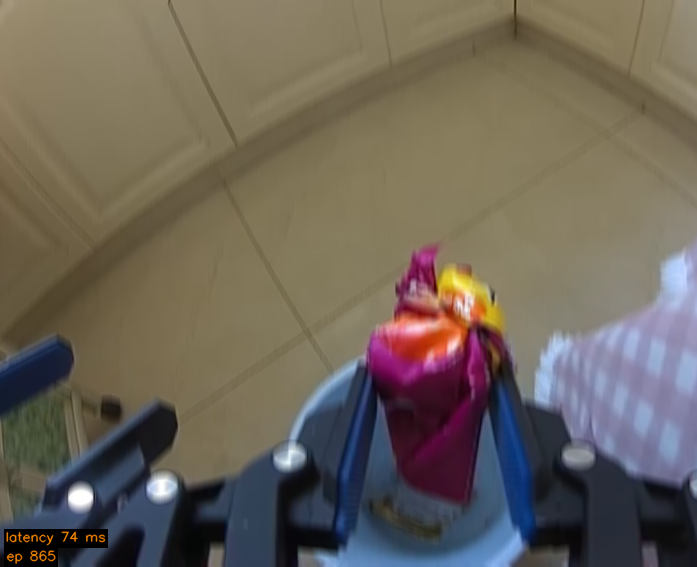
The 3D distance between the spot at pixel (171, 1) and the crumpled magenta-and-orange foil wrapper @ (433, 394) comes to 83.2 cm.
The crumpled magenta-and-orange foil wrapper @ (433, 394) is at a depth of 10.8 cm.
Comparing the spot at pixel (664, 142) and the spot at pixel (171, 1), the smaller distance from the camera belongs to the spot at pixel (171, 1).
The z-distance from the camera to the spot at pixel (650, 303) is 61.3 cm.
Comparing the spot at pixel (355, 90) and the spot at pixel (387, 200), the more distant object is the spot at pixel (355, 90).
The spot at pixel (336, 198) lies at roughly 89.5 cm from the camera.
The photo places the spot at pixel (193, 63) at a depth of 74.5 cm.
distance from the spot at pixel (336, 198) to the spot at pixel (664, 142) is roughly 77.6 cm
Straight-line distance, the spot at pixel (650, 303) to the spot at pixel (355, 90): 82.3 cm.
